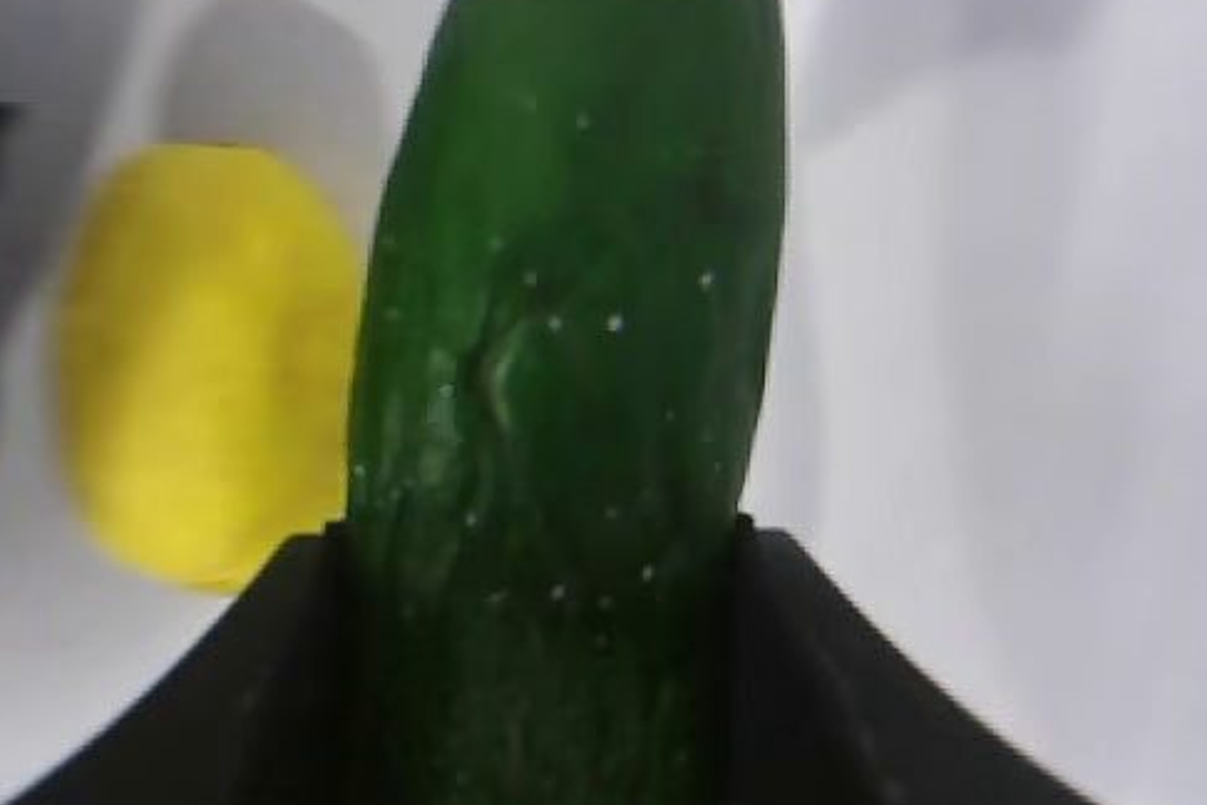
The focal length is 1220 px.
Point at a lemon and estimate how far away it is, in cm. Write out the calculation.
Location: (207, 316)
Opposite edges: (186, 585), (220, 146)
Span in the image = sqrt((220 - 186)**2 + (585 - 146)**2) = 440 px
Real span ~ 7.4 cm
Distance = focal length * real span / span in the image = 1220 * 7.4 / 440 = 20.5 cm
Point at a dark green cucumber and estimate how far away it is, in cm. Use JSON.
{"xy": [577, 254], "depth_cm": 9.9}
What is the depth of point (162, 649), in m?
0.234
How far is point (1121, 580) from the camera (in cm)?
18.2
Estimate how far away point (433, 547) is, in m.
0.100
